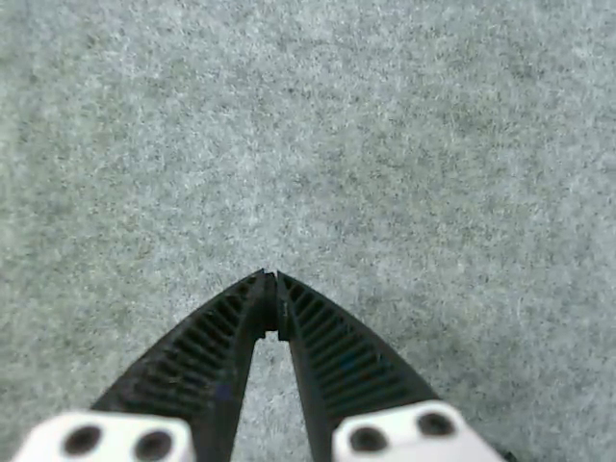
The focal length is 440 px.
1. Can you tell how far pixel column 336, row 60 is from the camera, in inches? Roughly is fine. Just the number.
7
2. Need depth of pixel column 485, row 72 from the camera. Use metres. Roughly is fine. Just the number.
0.17
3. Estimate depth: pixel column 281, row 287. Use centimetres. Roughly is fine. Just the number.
13
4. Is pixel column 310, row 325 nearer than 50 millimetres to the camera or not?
No.
